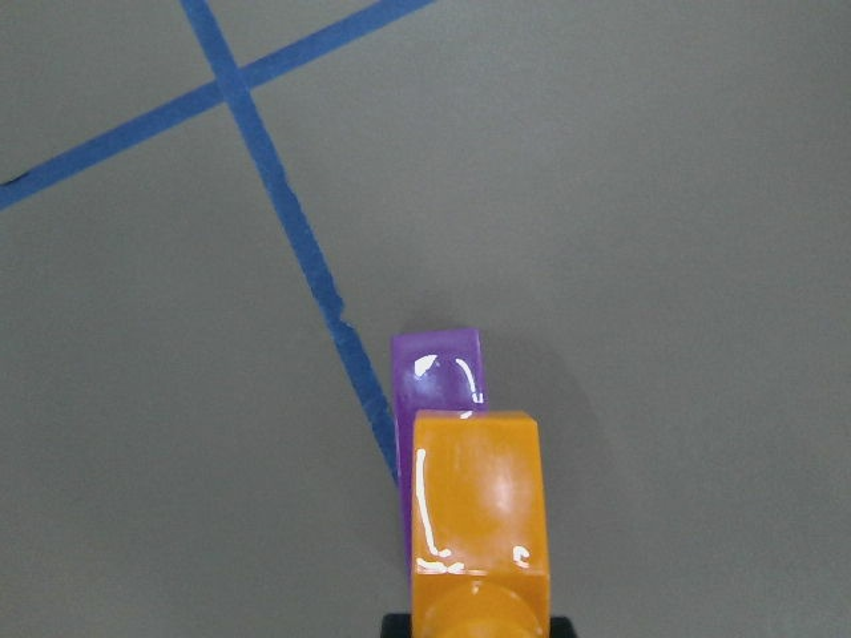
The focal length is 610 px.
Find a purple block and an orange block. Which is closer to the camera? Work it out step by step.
Purple block: pixel (439, 368), depth ~ 21.0 cm
Orange block: pixel (480, 565), depth ~ 14.4 cm
Comparison: 14.4 < 21.0
Answer: orange block
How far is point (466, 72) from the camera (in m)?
0.24
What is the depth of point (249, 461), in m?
0.23
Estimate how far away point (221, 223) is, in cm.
24.0
